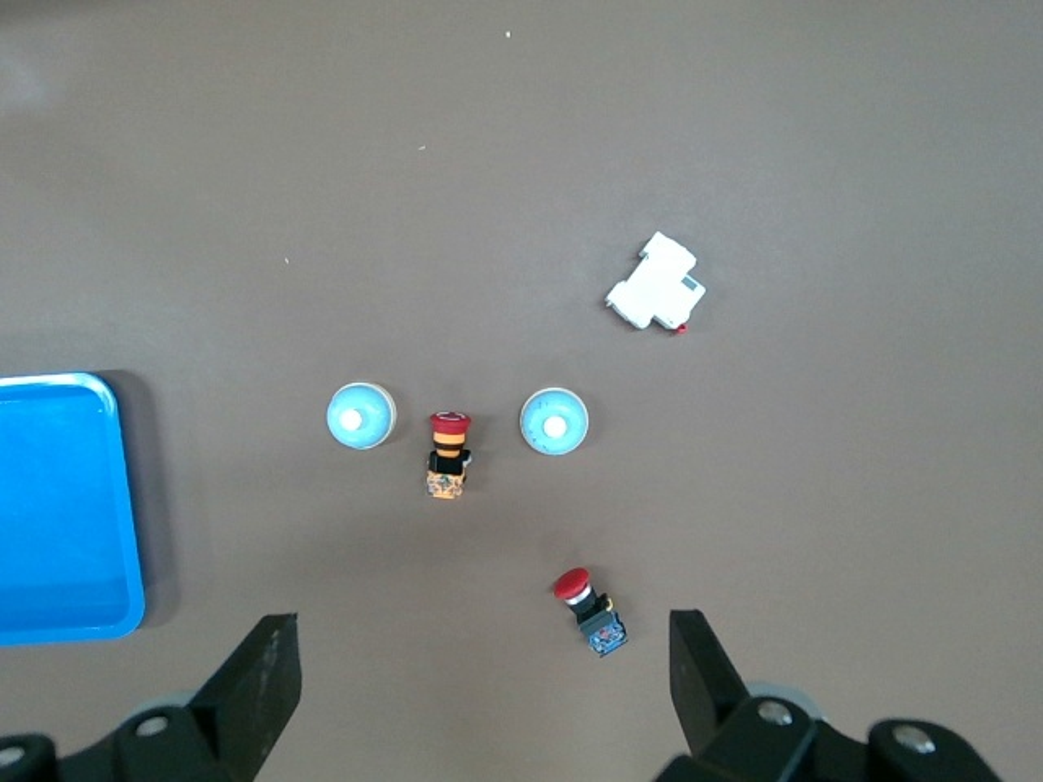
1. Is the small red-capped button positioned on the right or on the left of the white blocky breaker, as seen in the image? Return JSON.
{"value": "left"}
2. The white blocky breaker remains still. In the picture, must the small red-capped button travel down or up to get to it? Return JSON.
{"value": "up"}
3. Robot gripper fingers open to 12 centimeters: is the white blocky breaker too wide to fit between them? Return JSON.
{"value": false}
